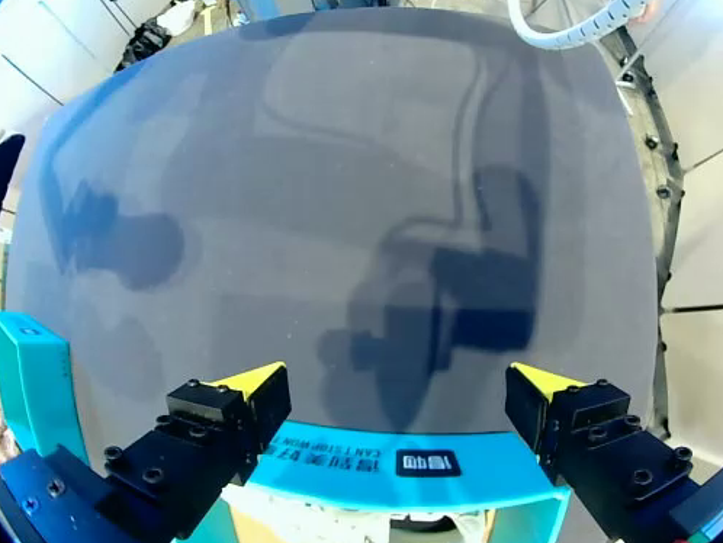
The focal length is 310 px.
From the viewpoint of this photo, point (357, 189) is 348mm away.
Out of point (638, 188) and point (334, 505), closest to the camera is point (334, 505).
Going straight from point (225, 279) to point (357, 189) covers 195mm.
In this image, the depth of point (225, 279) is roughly 354mm.
